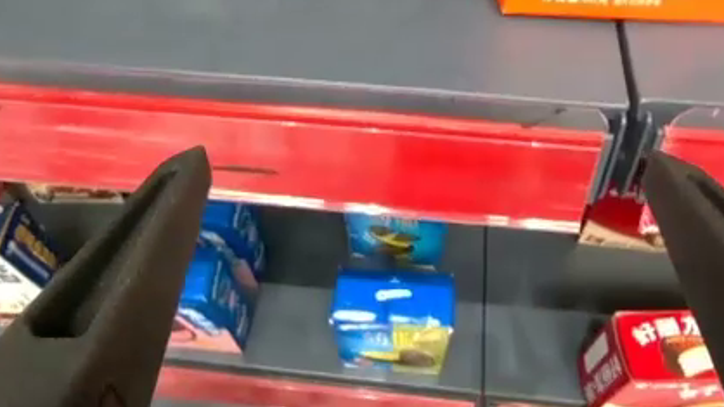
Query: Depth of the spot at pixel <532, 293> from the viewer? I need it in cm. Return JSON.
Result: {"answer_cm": 57.2}
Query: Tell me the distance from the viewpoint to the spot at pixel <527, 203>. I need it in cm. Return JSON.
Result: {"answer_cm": 20.5}
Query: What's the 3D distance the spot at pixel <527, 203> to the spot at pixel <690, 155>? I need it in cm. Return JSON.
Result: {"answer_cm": 5.6}
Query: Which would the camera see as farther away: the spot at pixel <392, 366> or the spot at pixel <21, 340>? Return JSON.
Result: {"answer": "spot at pixel <392, 366>"}
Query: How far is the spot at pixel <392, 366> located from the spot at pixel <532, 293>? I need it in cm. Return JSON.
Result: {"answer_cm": 16.3}
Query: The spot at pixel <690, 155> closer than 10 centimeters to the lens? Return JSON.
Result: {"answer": false}
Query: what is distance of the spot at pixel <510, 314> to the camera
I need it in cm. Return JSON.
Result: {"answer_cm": 56.4}
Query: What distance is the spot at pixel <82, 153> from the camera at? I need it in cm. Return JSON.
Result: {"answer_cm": 22.5}
